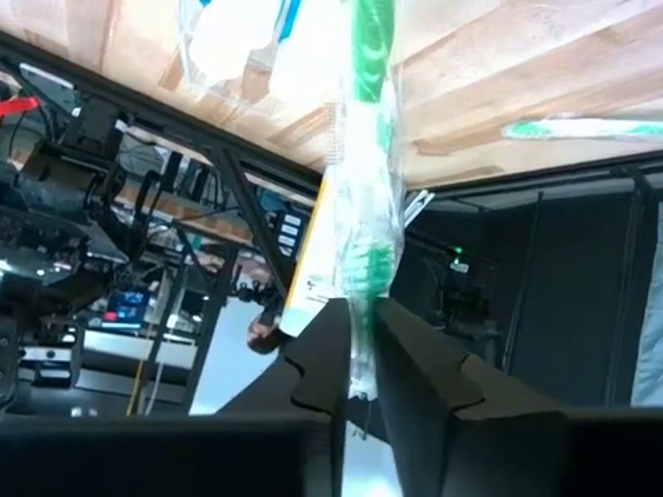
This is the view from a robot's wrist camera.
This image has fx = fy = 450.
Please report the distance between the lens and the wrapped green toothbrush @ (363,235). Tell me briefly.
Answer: About 0.11 meters from the camera.
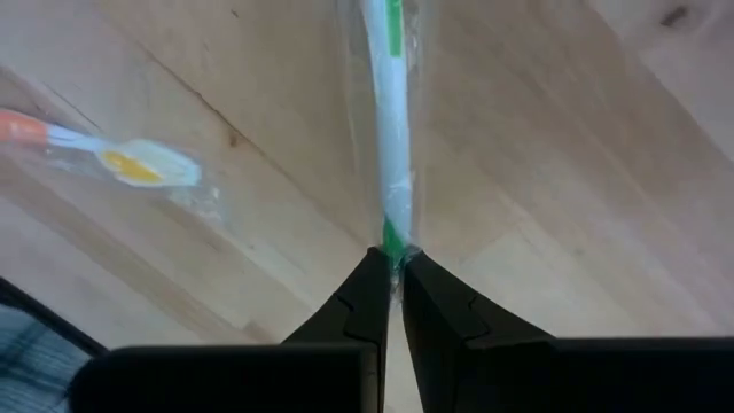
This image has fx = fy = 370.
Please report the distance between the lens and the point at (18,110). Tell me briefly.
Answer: About 0.14 meters from the camera.
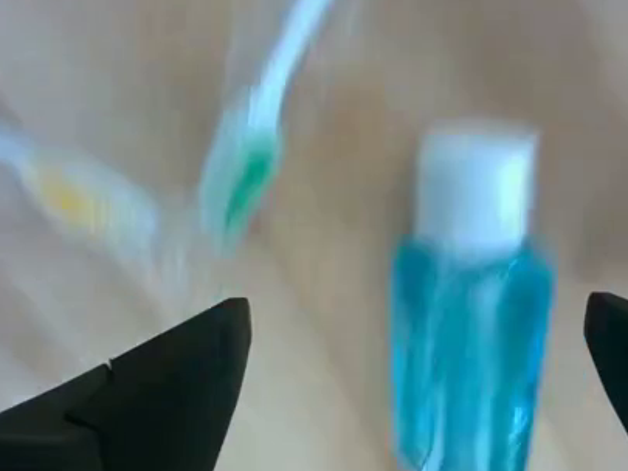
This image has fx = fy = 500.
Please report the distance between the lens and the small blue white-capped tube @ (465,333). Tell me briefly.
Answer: About 0.11 meters from the camera.
